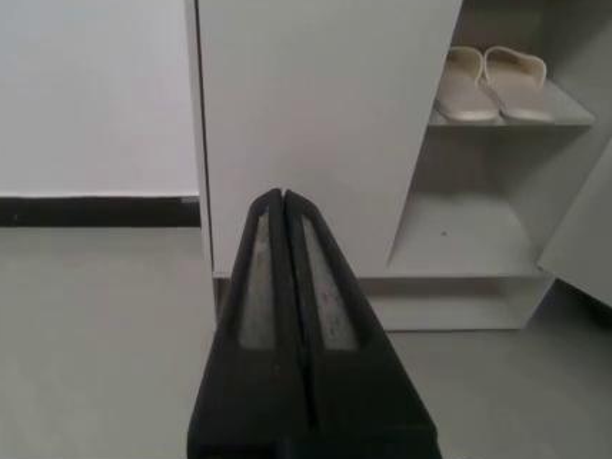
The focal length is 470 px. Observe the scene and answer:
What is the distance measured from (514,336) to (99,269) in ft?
2.20

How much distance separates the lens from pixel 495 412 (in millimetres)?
675

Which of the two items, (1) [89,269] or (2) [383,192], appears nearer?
(2) [383,192]

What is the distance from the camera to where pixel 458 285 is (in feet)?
2.54

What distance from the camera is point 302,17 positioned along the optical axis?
0.40 m

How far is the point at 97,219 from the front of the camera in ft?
2.62

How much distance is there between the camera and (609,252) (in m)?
0.60

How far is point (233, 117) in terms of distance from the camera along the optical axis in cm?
45.3

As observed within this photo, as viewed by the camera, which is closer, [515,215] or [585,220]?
[585,220]

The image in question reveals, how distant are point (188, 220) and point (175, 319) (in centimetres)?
19.9

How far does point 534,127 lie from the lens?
0.70 metres

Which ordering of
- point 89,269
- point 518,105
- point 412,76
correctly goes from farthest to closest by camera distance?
1. point 89,269
2. point 518,105
3. point 412,76

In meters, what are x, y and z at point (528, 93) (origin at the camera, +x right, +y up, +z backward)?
(0.263, 0.163, -0.597)

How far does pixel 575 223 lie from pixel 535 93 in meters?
0.17

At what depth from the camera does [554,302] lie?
822 millimetres

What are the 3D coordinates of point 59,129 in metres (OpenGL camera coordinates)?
(-0.390, 0.159, -0.695)

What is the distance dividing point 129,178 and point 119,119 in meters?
0.11

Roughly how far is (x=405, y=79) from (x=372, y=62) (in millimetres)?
39

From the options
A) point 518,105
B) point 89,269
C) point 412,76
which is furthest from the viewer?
point 89,269

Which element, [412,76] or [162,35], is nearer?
[412,76]

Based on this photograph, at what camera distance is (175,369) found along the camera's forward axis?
64.5cm

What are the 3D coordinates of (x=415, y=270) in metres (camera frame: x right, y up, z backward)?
(0.145, -0.056, -0.660)

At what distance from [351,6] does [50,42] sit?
451 millimetres
